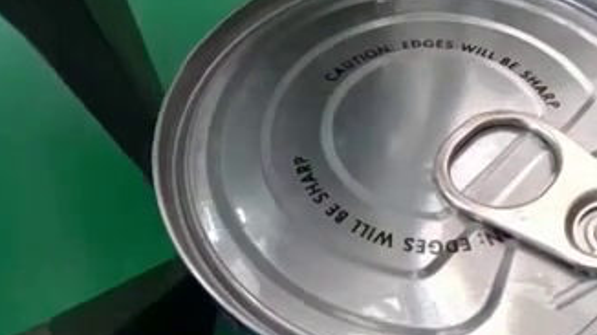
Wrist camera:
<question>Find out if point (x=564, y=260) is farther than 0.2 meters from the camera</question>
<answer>nope</answer>
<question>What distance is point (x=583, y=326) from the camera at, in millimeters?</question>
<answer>66 millimeters</answer>
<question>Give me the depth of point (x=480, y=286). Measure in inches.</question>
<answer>2.8 inches</answer>
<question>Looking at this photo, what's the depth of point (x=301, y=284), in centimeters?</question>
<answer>7.5 centimeters</answer>
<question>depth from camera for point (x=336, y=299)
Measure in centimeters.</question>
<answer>7.3 centimeters</answer>
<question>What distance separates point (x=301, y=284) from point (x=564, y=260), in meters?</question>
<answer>0.033 meters</answer>
